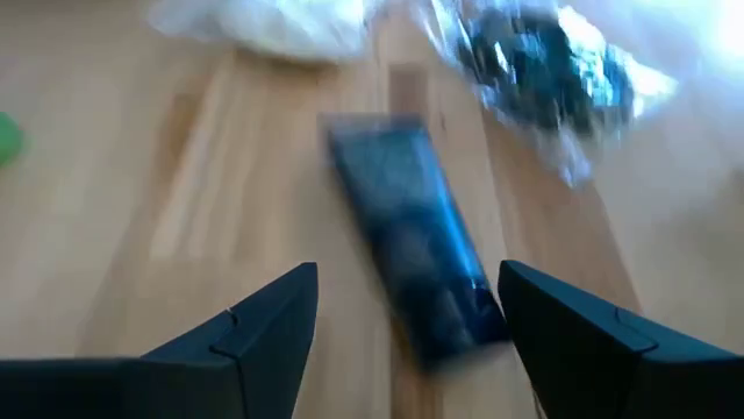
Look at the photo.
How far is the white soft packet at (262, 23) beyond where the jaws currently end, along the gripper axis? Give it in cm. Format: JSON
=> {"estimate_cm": 10.1}
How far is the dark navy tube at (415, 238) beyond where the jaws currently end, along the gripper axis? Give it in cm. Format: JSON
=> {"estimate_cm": 1.3}
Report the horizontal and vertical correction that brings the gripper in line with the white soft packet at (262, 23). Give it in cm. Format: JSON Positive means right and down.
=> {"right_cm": -6.6, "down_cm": -7.6}
